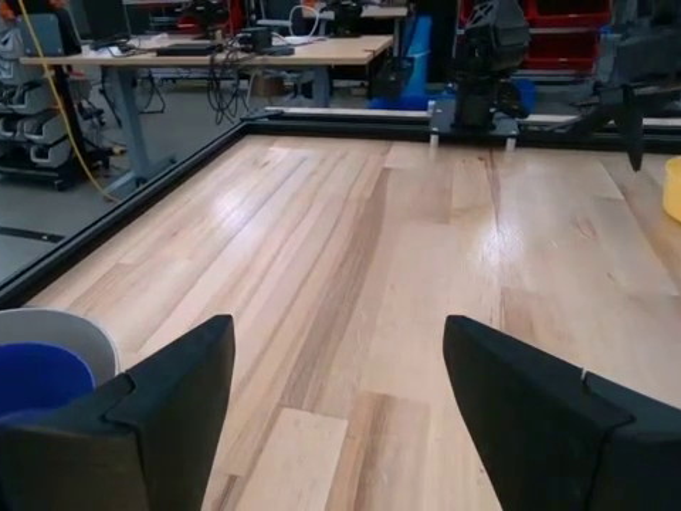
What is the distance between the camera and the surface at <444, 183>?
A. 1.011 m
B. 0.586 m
B
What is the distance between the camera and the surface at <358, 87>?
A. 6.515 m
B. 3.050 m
B
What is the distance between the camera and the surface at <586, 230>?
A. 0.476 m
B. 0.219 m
A
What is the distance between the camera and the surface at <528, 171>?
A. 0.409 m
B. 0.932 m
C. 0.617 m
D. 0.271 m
C
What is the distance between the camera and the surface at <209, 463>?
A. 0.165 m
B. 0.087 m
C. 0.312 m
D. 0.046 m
B
